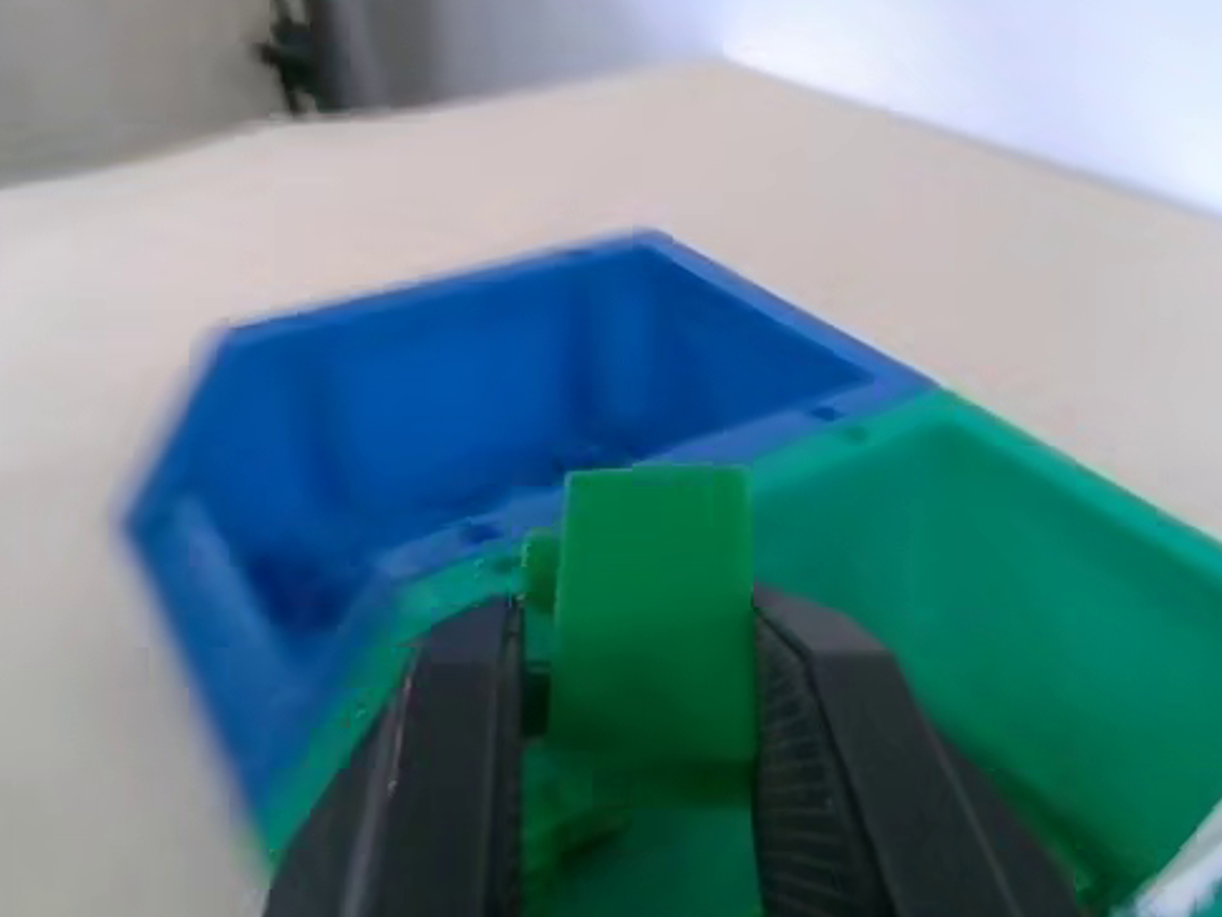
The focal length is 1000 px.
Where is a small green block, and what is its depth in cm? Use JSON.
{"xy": [656, 613], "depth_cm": 9.0}
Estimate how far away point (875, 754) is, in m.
0.066
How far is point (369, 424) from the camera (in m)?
0.282
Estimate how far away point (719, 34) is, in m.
0.787
